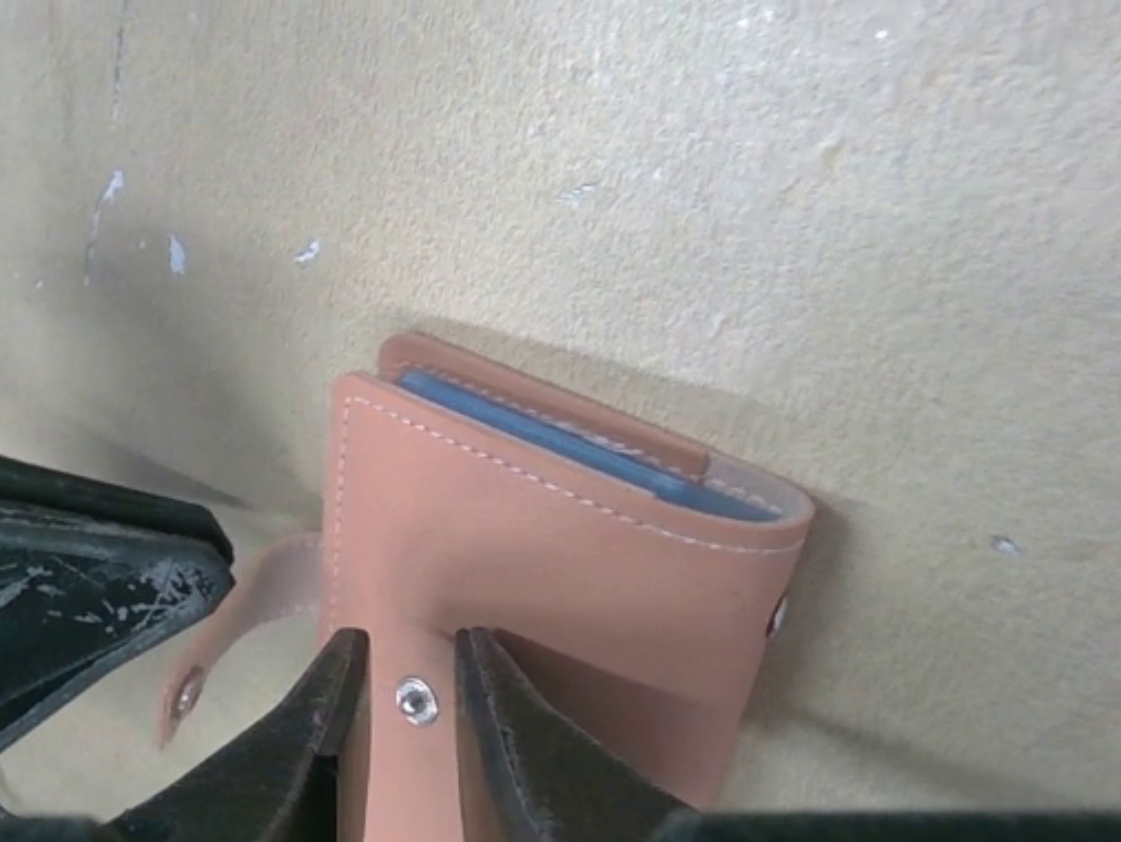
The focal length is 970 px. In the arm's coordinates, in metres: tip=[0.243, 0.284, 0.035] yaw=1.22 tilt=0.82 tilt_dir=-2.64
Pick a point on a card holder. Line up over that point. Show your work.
Card holder: pixel (484, 532)
Spot straight below the gripper: (506, 590)
Gap right in the picture ≈ 0.006 m, ignoring height (the point only appears left of the landing spot because of the viewpoint)
Gap up in the picture ≈ 0.017 m
Picture right, in the arm's axes = (cos(yaw), sin(yaw)) = (cos(1.22), sin(1.22)) = (0.344, 0.939)
Picture up, in the arm's axes = (-sin(yaw), cos(yaw)) = (-0.939, 0.344)
Move = gap right × picture right + gap up × picture up = 0.006 × (0.344, 0.939) + 0.017 × (-0.939, 0.344) = (-0.014, 0.011) m
New position = tip + move = (0.243, 0.284) + (-0.014, 0.011) = (0.229, 0.295) m
Distance to move = √((-0.014)² + 0.011²) = 0.018 m
Already lined up (within 0.02 m)? 0.018 < 0.02, so yes
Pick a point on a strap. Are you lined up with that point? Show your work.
Strap: pixel (275, 592)
Spot straight below the gripper: (506, 590)
Gap right in the picture ≈ -0.043 m
Gap up in the picture ≈ -0.008 m
Picture right, in the arm's axes = (cos(yaw), sin(yaw)) = (cos(1.22), sin(1.22)) = (0.344, 0.939)
Picture up, in the arm's axes = (-sin(yaw), cos(yaw)) = (-0.939, 0.344)
Move = gap right × picture right + gap up × picture up = -0.043 × (0.344, 0.939) + (-0.008) × (-0.939, 0.344) = (-0.007, -0.043) m
New position = tip + move = (0.243, 0.284) + (-0.007, -0.043) = (0.236, 0.241) m
Distance to move = √((-0.007)² + (-0.043)²) = 0.044 m
Lined up (within 0.02 m)? 0.044 ≥ 0.02, so no
